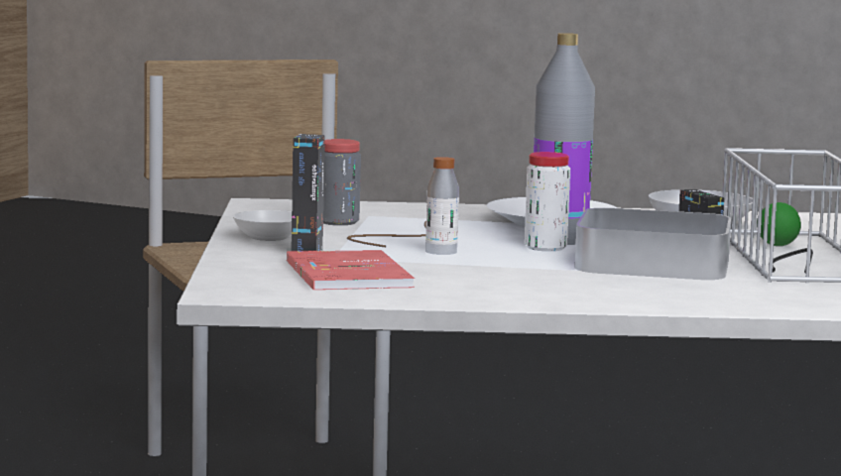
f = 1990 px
Quick one: depth of the ball at pixel (782,225)? Reply in plain English.

Looking through the camera, the ball at pixel (782,225) is about 2.97 m away.

Relative to the camera, is the spot at (20,31) nearer than the jar at pixel (341,181)? Write 1 for yes and 0 for no.

0

If I'm looking through this camera, how far away is the spot at (700,241)? Reply in plain English.

From where the picture was taken, the spot at (700,241) is about 2.73 m away.

Find the depth of the spot at (437,189). Reply in plain English.

The spot at (437,189) sits 2.85 m from the camera.

From the viewpoint of this shot, is the bottle at pixel (442,208) under 4 m away? Write 1 for yes and 0 for no.

1

